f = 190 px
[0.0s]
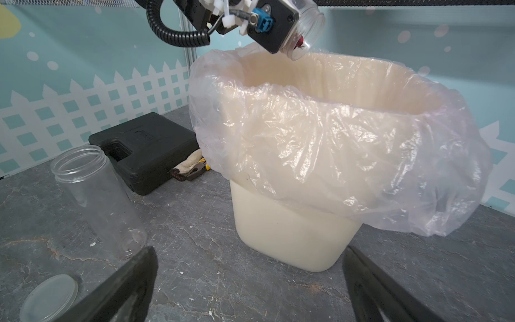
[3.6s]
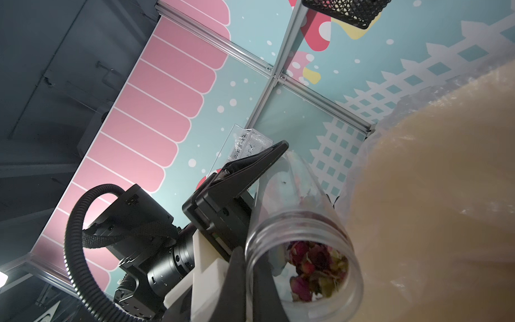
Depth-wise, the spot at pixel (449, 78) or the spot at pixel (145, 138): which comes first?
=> The spot at pixel (449, 78)
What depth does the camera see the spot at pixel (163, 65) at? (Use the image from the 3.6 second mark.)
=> 28.8 inches
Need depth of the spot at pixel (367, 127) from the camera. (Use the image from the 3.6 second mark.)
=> 30.8 inches
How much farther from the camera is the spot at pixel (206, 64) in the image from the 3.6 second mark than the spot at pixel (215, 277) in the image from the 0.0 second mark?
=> 17.6 inches
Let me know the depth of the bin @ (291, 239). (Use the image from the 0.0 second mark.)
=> 10.3 inches
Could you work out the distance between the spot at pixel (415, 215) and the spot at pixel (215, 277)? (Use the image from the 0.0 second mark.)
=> 10.8 inches
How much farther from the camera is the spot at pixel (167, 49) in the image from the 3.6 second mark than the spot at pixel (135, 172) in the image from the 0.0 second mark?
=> 14.1 inches
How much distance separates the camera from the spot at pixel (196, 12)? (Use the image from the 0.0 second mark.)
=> 7.7 inches
